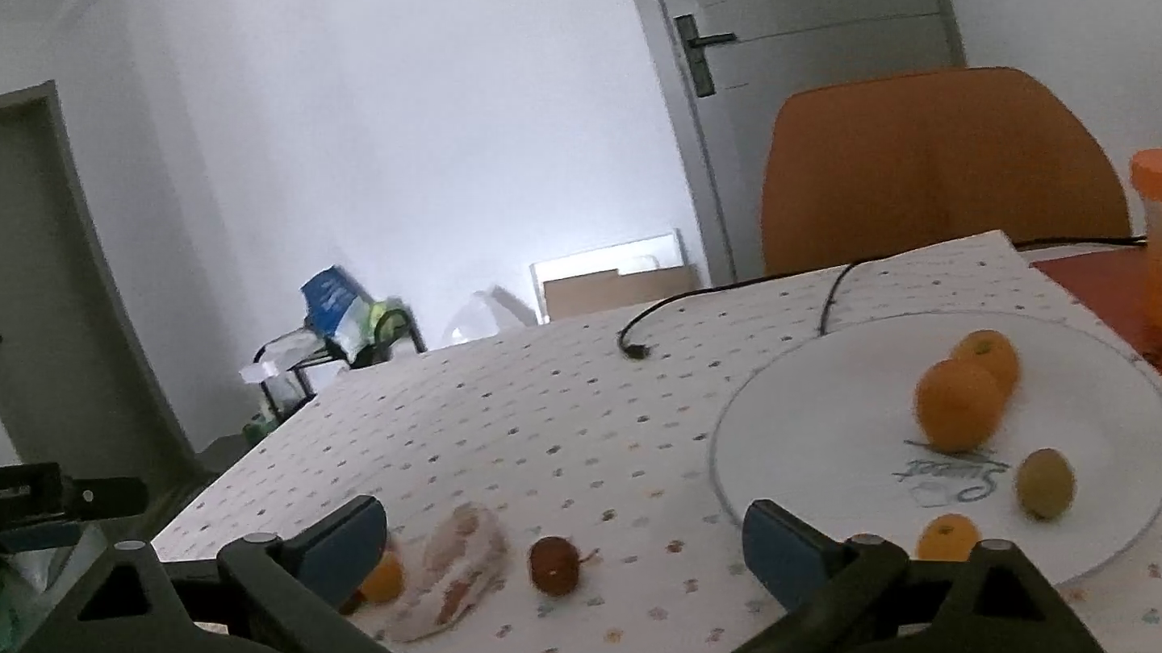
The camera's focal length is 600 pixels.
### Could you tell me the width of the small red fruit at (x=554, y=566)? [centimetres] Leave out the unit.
2.1

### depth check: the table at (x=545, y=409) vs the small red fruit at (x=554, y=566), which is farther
table

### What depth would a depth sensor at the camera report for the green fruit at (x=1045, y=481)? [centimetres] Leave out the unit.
16.7

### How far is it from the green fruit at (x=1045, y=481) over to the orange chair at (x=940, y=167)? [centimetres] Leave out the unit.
56.8

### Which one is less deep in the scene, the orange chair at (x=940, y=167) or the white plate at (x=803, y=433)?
white plate

